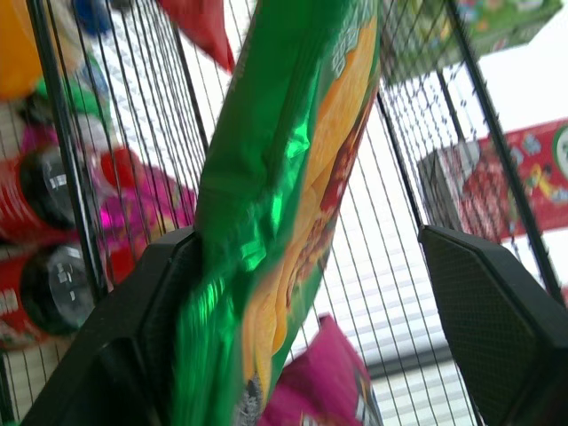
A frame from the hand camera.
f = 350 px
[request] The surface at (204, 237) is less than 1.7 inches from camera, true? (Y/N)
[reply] N
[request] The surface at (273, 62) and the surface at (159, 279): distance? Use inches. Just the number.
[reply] 1.8
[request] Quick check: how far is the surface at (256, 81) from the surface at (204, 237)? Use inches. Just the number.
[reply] 1.3
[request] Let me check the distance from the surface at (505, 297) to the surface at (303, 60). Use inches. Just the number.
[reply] 2.3
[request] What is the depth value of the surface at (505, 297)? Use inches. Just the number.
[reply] 2.6
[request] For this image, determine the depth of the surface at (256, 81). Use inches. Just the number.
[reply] 2.6
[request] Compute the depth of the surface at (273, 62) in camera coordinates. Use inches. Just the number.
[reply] 2.6
